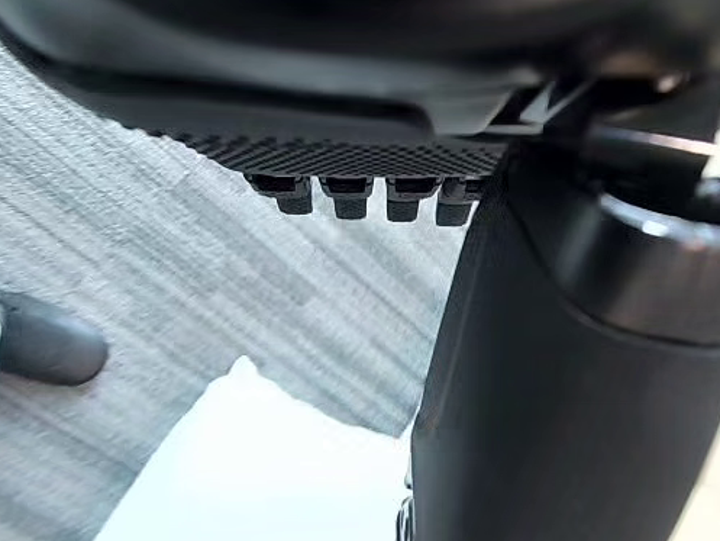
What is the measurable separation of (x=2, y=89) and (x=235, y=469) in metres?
0.440

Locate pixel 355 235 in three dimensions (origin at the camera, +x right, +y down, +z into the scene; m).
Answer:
(-0.006, -0.047, 0.599)

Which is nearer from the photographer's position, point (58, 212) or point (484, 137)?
point (484, 137)

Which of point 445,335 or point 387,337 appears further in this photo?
point 387,337

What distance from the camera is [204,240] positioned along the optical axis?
0.518 meters

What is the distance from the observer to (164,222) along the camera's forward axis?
1.648 feet

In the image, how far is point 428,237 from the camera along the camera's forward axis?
2.128 ft

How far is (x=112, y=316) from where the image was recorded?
1.550 ft

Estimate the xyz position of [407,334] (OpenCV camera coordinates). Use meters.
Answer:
(0.068, 0.092, 0.611)

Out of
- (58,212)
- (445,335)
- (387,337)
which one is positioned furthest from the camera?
(387,337)

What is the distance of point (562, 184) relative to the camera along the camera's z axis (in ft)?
0.170

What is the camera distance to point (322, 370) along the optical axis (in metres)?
0.553

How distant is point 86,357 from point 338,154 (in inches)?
18.78

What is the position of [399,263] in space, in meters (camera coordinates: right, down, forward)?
(0.056, -0.009, 0.621)

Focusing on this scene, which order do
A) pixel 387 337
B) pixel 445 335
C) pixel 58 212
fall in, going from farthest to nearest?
pixel 387 337
pixel 58 212
pixel 445 335

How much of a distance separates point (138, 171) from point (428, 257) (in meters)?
0.388

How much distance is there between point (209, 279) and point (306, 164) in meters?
0.462

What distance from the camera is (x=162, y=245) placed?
1.640 ft

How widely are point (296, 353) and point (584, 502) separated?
1.658 feet

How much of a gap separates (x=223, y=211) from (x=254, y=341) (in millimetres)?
161

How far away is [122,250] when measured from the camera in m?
0.483

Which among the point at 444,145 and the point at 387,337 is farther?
the point at 387,337

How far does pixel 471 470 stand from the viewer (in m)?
0.064
